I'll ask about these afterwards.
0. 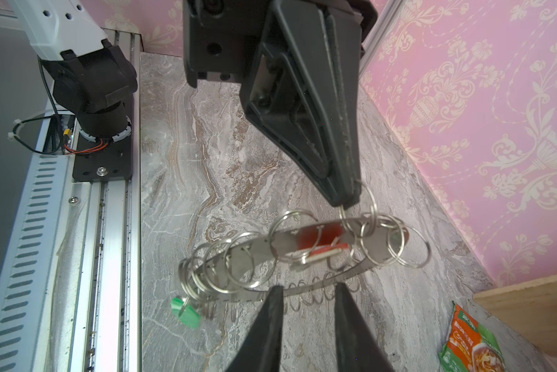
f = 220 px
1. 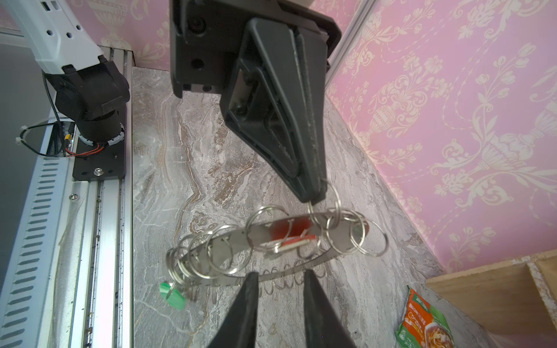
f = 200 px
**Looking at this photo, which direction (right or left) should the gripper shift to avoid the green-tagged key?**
Right

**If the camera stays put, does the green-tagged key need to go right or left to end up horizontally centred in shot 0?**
Right

